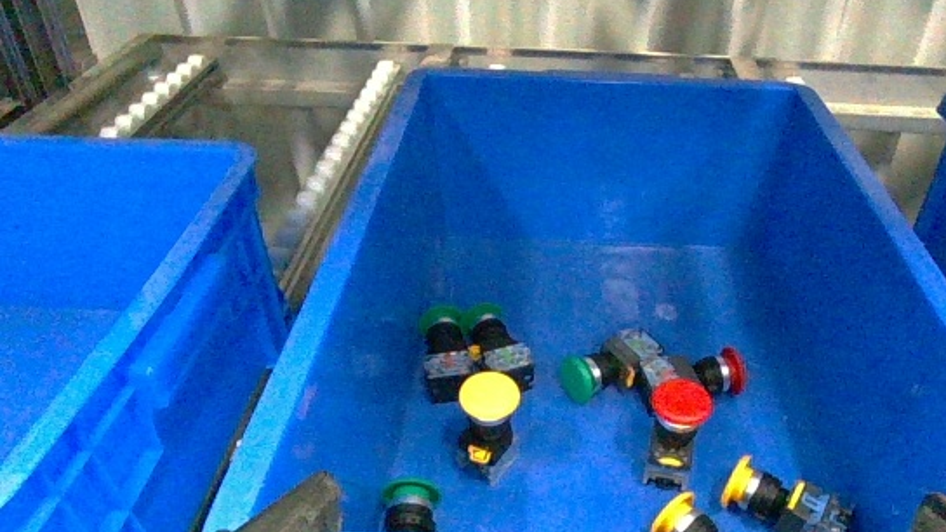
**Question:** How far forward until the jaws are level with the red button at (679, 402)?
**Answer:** The red button at (679, 402) is 28.8cm ahead.

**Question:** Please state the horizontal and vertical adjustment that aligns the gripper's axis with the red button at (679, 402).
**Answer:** It's 7.0cm to the right and 18.0cm down in the gripper's frame.

